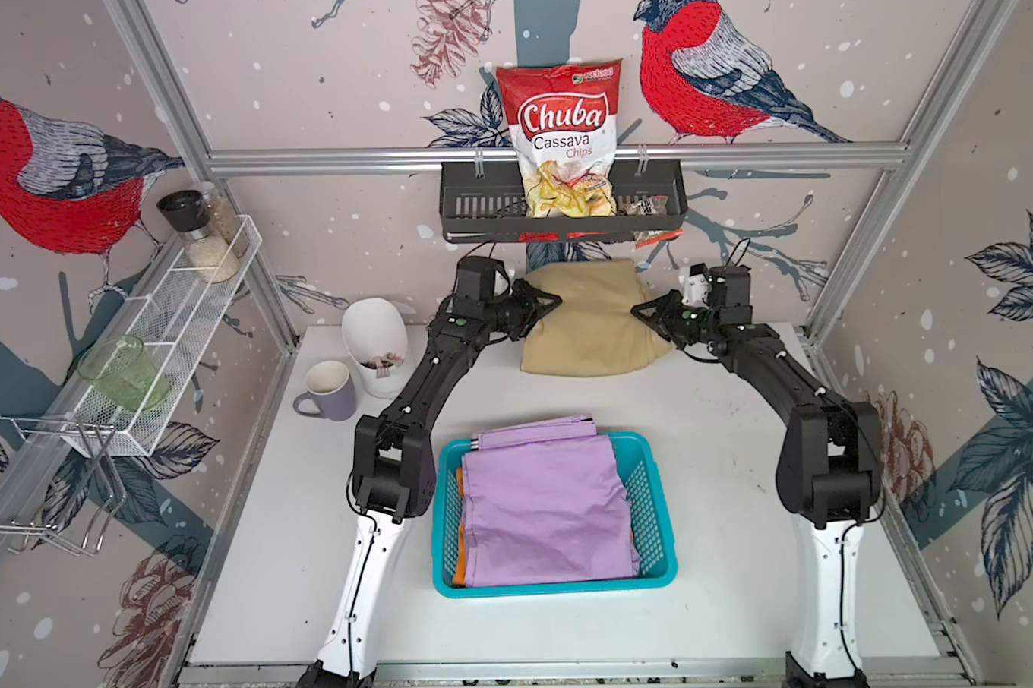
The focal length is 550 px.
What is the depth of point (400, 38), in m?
0.83
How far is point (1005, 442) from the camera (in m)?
0.79
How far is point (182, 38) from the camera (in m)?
0.82
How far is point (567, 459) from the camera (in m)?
0.90
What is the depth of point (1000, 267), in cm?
78.7
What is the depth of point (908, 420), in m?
0.99
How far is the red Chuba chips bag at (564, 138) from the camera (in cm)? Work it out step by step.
Endpoints: (513, 138), (614, 138)
Real size ≈ 15.5 cm
Apparent size = 614 − 513 = 101 px
Depth = focal length × real size ÷ apparent size = 550 × 15.5 ÷ 101 = 84.4 cm
